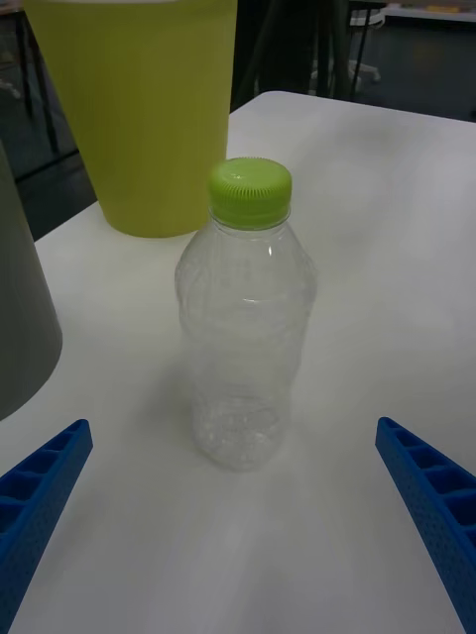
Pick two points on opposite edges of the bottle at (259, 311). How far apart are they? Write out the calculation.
Physical span ≈ 6.2 cm
Opposite edges: (181, 321), (311, 306)
Apparent span = √((311 − 181)² + (321 − 306)²) = 131 px
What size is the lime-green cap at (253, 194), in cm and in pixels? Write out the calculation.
Physical span ≈ 3.0 cm
Opposite edges: (210, 194), (291, 194)
Apparent span = 291 − 210 = 81 px
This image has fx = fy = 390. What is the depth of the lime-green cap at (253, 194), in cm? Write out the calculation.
Depth = focal length × physical span ÷ apparent span = 390 × 3.0 ÷ 81 = 14.4 cm
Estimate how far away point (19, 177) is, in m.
2.08
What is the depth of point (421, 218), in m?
0.50
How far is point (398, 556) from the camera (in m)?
0.24
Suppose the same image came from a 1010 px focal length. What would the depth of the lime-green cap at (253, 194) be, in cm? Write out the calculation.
Depth = focal length × physical span ÷ apparent span = 1010 × 3.0 ÷ 81 = 37.4 cm
